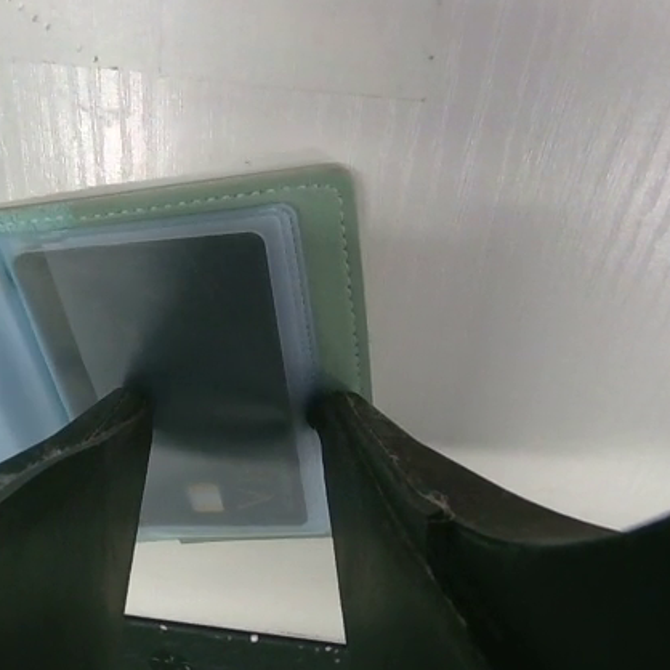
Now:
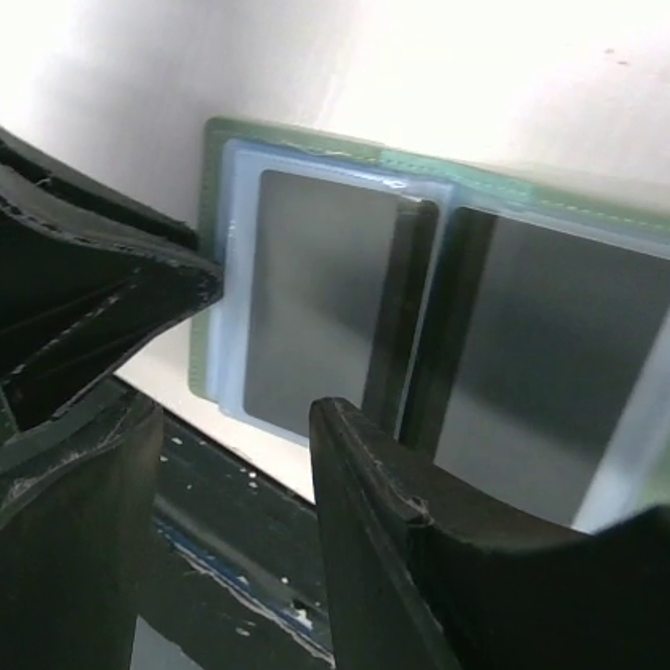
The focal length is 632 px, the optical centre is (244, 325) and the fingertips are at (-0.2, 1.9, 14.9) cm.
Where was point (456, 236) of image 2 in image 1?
[35, 290]
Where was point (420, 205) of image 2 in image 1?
out of view
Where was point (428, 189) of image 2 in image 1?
out of view
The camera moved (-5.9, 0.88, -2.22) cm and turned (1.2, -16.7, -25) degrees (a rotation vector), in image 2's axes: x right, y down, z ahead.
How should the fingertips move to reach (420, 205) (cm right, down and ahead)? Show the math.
Match in image 1: out of view, so can't triangulate
Estimated depth ≈ 17.3 cm
Right of the camera = (x - centre x) · depth / focal length = (420 - 244) · 17.3 / 632 = 4.8 cm
Down from the camera = (y - centre y) · depth / focal length = (205 - 325) · 17.3 / 632 = -3.3 cm
From the fingertips = (right, down, depth) - fingertips = (4.8, -3.3, 17.3) - (-0.2, 1.9, 14.9) = (5.0, -5.2, 2.4) cm
Between the fingers? no
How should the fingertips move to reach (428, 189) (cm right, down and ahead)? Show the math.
Match in image 1: out of view, so can't triangulate
Estimated depth ≈ 17.1 cm
Right of the camera = (x - centre x) · depth / focal length = (428 - 244) · 17.1 / 632 = 5.0 cm
Down from the camera = (y - centre y) · depth / focal length = (189 - 325) · 17.1 / 632 = -3.7 cm
From the fingertips = (right, down, depth) - fingertips = (5.0, -3.7, 17.1) - (-0.2, 1.9, 14.9) = (5.2, -5.6, 2.2) cm
Between the fingers? no
